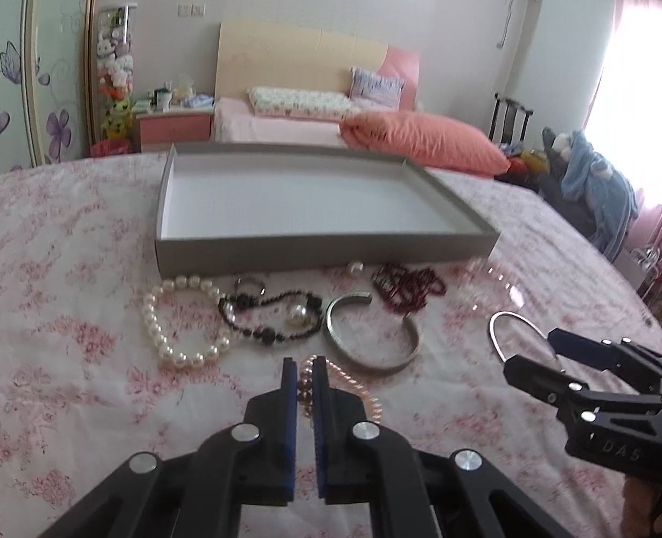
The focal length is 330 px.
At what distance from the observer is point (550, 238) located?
45.6 centimetres

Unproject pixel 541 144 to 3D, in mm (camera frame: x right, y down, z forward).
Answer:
(1853, -1103, 2317)

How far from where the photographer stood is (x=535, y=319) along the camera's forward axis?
27.4cm

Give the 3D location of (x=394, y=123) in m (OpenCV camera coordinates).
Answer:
(0.268, -0.602, 1.265)

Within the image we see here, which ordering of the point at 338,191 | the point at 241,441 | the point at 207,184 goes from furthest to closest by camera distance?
the point at 338,191
the point at 207,184
the point at 241,441

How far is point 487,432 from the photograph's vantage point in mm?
173

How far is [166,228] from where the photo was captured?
0.828 feet

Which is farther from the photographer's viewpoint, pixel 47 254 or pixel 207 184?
pixel 207 184

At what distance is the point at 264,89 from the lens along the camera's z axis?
1.85 meters

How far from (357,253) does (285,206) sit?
0.349 feet

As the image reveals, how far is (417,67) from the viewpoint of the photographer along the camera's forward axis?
2.17 meters

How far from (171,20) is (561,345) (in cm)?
237.9

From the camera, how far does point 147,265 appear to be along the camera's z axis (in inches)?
8.85

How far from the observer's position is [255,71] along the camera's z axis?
72.93 inches

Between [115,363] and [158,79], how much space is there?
2.25m

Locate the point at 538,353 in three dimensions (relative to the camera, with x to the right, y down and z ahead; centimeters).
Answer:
(18.0, 6.9, 23.8)

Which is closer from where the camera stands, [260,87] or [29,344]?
[29,344]

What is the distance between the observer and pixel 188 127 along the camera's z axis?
66.27 inches

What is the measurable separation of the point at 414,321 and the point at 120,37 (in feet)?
7.06

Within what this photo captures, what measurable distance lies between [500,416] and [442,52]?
9.477ft

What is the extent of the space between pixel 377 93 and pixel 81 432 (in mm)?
2403

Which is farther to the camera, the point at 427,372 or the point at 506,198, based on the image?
the point at 506,198

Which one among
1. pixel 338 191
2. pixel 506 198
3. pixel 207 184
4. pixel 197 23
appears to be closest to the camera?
pixel 207 184
